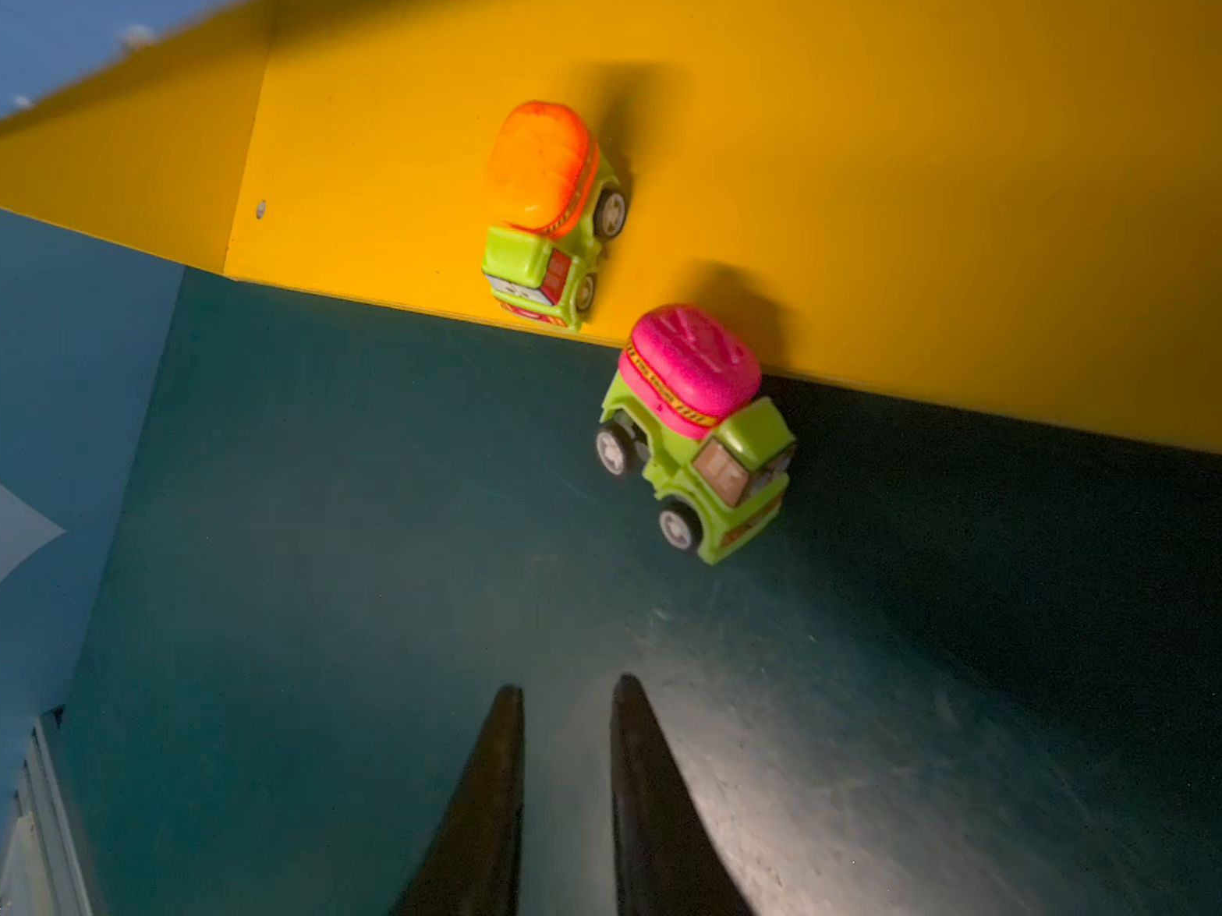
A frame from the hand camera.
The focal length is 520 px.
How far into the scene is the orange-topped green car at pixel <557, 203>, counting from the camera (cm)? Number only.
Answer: 13.4
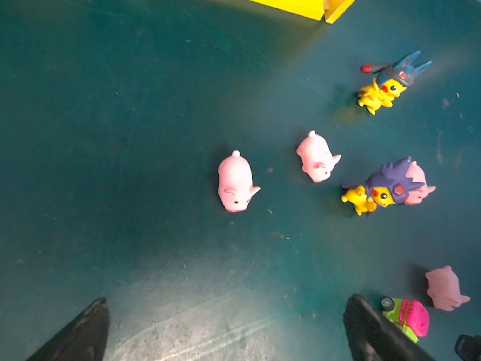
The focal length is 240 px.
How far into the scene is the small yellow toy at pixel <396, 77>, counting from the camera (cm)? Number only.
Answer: 26.8
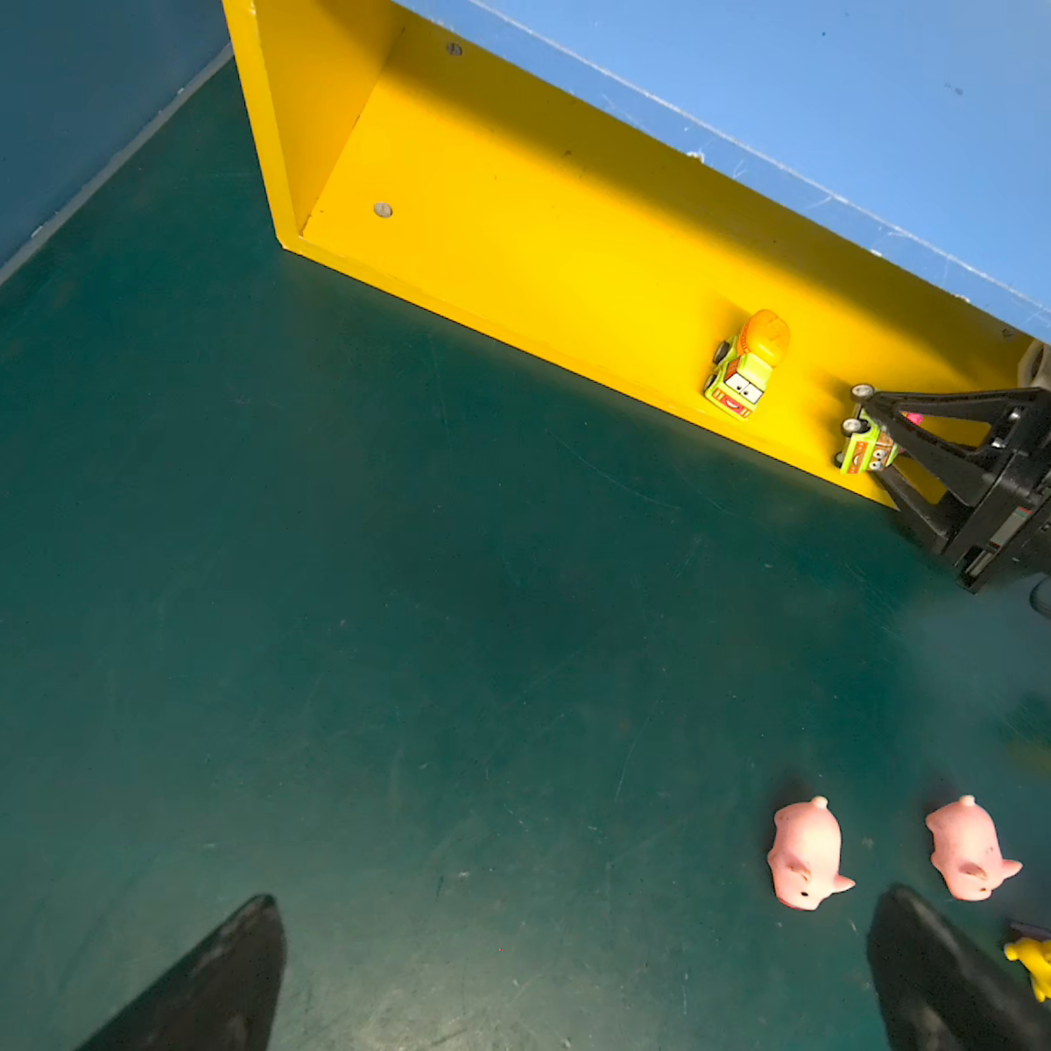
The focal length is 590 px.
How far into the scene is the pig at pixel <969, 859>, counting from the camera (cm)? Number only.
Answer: 30.2
